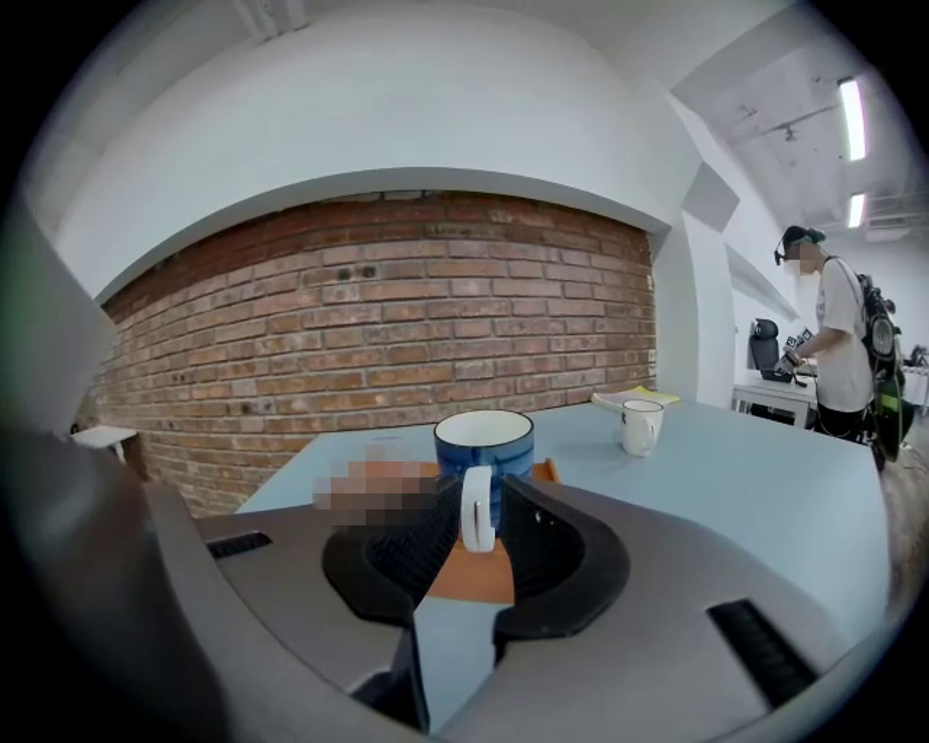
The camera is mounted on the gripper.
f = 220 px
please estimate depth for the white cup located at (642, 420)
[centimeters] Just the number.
32.7
